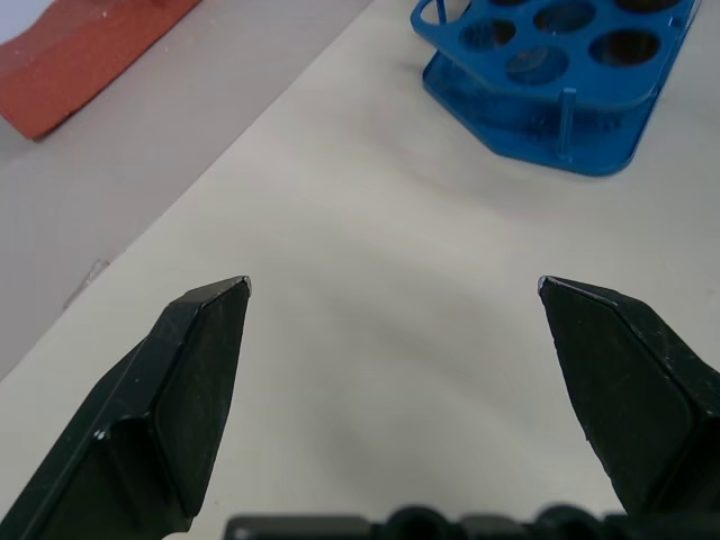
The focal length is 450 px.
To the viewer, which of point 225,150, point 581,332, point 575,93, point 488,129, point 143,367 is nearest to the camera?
point 143,367

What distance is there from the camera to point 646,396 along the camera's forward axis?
68 mm

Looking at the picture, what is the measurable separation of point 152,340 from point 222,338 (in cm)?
1.6

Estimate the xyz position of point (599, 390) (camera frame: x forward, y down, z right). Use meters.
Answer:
(0.080, 0.022, 0.044)

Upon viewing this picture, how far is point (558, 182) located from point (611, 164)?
2.5cm

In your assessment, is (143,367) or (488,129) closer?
(143,367)

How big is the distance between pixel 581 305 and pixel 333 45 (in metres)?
0.308

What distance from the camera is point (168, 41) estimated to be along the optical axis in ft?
1.406

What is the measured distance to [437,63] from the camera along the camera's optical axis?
0.275 m

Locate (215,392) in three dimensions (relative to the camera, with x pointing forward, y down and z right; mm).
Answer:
(79, 22, -26)

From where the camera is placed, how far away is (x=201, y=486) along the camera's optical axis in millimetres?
73

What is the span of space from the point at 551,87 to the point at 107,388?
20.7cm

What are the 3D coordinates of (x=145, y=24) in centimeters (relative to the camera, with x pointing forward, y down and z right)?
(39.5, -22.4, -19.2)

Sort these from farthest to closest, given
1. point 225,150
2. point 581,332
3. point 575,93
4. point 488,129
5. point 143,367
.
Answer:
point 225,150 > point 488,129 > point 575,93 > point 581,332 > point 143,367

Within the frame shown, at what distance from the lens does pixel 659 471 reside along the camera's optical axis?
0.066m

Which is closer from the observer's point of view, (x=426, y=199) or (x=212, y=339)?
(x=212, y=339)

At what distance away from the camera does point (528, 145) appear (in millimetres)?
228

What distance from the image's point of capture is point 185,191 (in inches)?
11.92

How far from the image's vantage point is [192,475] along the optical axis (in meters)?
0.069

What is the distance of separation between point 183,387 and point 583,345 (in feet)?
0.239

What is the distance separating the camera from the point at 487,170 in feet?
0.769

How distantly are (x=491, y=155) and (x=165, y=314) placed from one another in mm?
206

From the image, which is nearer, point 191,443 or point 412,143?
point 191,443
